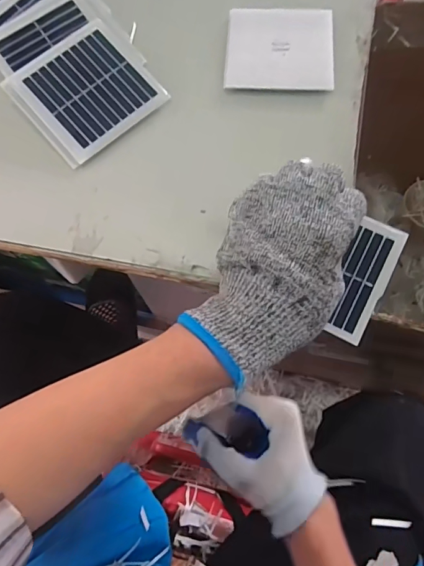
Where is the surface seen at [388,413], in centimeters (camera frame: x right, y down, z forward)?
(20.1, 14.9, 48.9)

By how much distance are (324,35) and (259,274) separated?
24.8 centimetres

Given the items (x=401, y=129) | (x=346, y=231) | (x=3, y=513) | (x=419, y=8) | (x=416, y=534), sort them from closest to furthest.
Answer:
(x=3, y=513)
(x=346, y=231)
(x=416, y=534)
(x=419, y=8)
(x=401, y=129)

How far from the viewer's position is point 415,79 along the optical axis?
0.989 m

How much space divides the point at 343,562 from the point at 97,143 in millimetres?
372

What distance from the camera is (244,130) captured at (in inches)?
14.43

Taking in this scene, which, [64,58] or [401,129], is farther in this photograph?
[401,129]

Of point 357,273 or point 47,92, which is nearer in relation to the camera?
point 357,273

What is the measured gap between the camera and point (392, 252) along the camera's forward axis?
309 millimetres

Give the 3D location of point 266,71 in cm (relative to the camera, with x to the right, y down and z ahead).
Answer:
(4.6, -17.9, 36.4)

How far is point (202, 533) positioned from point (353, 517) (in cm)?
17.6

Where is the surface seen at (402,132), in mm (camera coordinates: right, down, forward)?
(470, -370, 1061)

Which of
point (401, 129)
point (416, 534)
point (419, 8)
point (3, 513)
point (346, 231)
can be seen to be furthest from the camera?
point (401, 129)

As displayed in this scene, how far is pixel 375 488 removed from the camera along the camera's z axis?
437 mm

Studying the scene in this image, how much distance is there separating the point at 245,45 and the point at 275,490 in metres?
0.360

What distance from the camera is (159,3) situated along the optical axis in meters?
0.894

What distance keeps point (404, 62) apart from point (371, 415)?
855 mm

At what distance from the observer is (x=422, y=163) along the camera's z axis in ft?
3.490

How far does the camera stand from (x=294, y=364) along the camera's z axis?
0.982 m

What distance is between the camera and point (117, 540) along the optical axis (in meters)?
0.365

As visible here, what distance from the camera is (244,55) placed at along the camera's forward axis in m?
0.368

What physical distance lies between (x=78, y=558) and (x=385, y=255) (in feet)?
1.108
